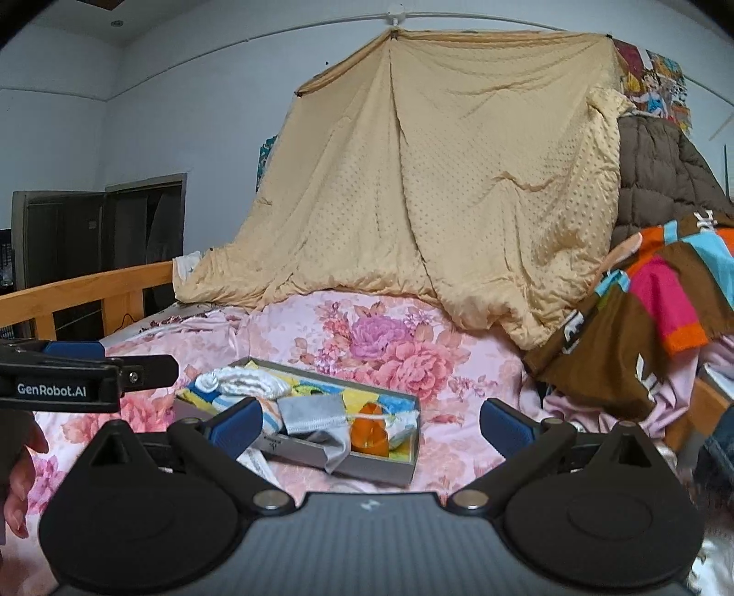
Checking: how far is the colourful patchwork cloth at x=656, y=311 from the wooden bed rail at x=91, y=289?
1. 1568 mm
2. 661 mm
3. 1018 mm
3
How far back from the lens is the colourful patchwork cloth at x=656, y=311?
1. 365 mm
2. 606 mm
1
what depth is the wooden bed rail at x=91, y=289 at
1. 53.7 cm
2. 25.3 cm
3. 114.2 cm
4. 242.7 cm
1
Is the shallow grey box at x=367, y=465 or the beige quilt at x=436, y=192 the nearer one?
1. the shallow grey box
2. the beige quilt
1
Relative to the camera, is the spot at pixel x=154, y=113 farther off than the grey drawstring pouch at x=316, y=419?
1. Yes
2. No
1
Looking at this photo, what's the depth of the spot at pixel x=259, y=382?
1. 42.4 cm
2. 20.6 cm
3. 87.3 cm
1
